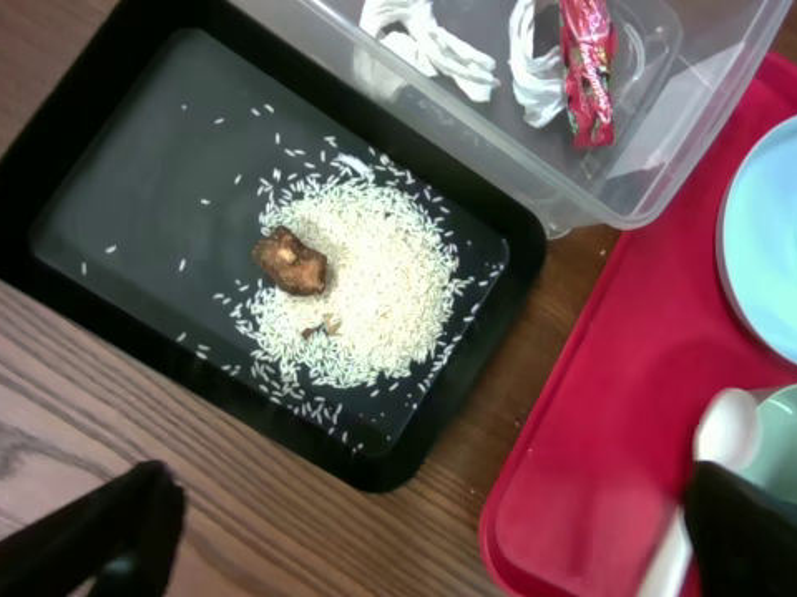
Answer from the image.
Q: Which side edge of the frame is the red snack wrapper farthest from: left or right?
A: Left
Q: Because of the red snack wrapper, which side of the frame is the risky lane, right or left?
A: Right
